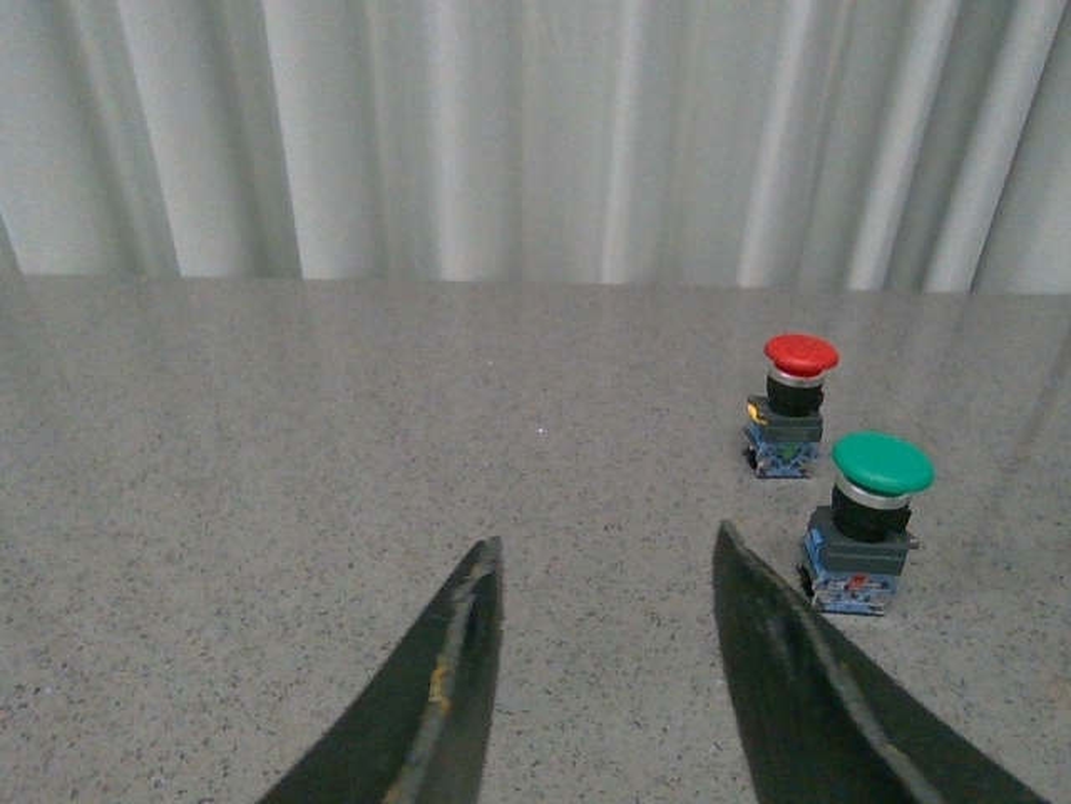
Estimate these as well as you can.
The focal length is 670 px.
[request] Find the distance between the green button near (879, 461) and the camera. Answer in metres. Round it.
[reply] 0.26
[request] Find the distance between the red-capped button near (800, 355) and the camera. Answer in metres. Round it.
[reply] 0.35
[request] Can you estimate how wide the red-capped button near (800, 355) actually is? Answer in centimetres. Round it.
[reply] 4
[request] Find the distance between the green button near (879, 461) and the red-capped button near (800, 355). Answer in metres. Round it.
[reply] 0.10
